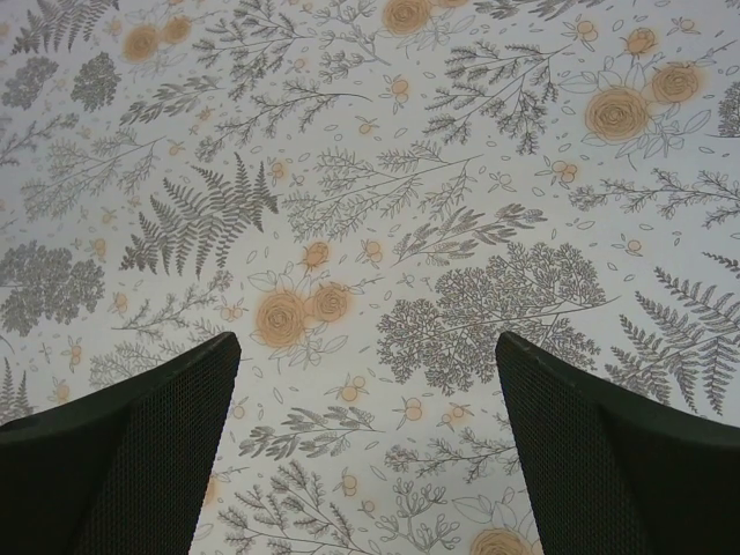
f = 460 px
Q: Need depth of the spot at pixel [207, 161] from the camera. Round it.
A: Roughly 39 cm from the viewpoint.
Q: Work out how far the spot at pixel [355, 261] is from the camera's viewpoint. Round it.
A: Maybe 34 cm.
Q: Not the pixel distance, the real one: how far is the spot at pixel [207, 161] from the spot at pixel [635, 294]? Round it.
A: I get 34 cm.
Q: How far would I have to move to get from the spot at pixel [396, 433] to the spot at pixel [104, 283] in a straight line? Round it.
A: About 28 cm, straight-line.
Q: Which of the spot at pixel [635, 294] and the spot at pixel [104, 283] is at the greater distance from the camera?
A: the spot at pixel [104, 283]
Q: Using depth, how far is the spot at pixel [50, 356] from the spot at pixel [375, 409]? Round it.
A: 30 cm
